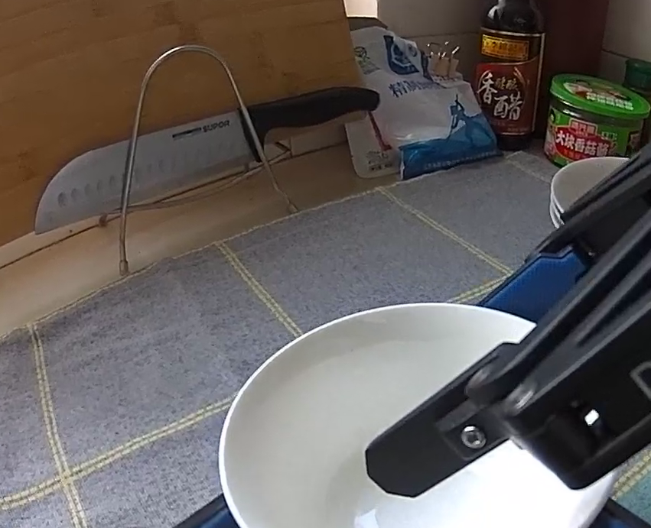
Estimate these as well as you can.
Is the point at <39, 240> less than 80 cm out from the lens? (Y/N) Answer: Y
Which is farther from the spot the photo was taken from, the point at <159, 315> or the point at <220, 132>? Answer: the point at <220, 132>
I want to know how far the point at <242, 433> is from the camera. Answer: about 15.9 cm
